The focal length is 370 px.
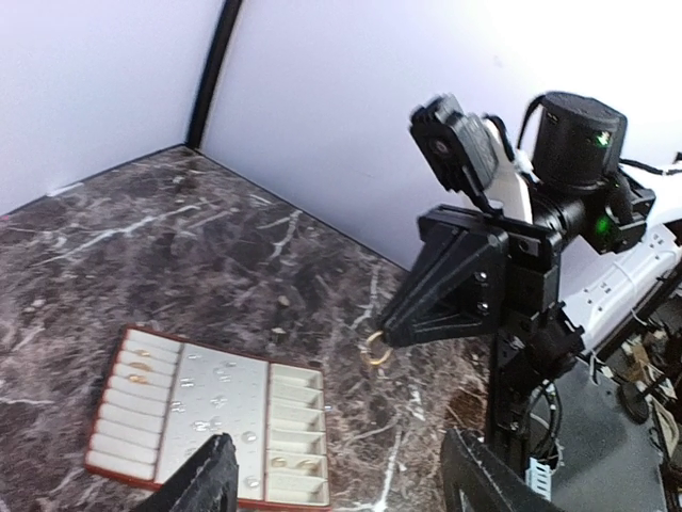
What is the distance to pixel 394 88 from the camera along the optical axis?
581mm

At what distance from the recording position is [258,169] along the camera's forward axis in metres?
0.756

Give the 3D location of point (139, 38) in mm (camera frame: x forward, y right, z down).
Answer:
(467, -315, -357)

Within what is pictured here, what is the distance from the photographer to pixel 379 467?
13.21 inches

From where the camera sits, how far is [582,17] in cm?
40.2

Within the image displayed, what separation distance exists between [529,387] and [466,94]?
1.548 feet

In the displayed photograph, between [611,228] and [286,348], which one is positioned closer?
[611,228]

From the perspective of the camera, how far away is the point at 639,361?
2.096 m

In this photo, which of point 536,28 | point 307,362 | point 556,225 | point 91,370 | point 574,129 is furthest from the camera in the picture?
point 536,28

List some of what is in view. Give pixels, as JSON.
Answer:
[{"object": "ring", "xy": [375, 349]}]

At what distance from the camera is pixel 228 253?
19.85 inches

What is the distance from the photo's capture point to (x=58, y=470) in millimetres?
209

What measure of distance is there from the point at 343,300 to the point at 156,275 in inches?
10.23

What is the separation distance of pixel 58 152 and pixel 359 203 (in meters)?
0.549

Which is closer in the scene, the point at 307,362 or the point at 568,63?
the point at 307,362

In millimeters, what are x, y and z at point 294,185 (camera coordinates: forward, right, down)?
(740, -76, -149)

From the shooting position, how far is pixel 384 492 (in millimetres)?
314

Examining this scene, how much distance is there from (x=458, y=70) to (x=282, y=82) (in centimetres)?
33.0
